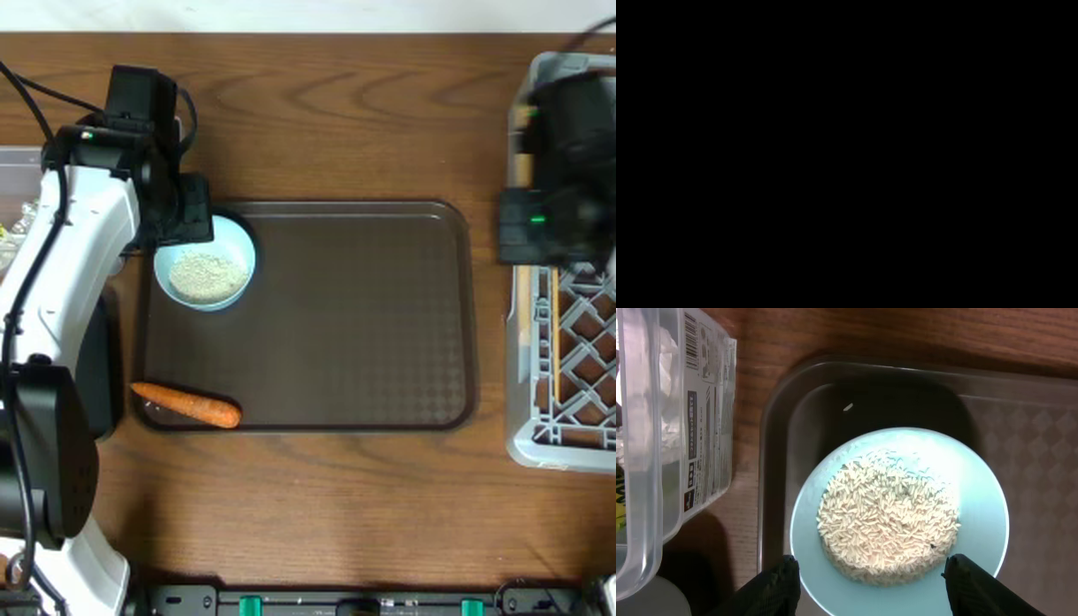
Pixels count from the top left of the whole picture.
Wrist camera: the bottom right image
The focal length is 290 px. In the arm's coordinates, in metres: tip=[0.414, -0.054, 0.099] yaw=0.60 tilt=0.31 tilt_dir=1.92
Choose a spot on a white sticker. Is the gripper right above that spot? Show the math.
White sticker: pixel (705, 410)
Where the gripper would land: (858, 497)
Offset right in the picture ≈ -0.077 m
Offset up in the picture ≈ 0.054 m
Picture right, in the arm's axes = (cos(yaw), sin(yaw)) = (cos(0.60), sin(0.60)) = (0.825, 0.565)
Picture up, in the arm's axes = (-sin(yaw), cos(yaw)) = (-0.565, 0.825)
Move = offset right × picture right + offset up × picture up = -0.077 × (0.825, 0.565) + 0.054 × (-0.565, 0.825) = (-0.094, 0.001) m
New position = tip + move = (0.414, -0.054) + (-0.094, 0.001) = (0.320, -0.053) m
Length of the move = √((-0.094)² + 0.001²) = 0.094 m
Lined up (within 0.02 m)? 0.094 ≥ 0.02, so no
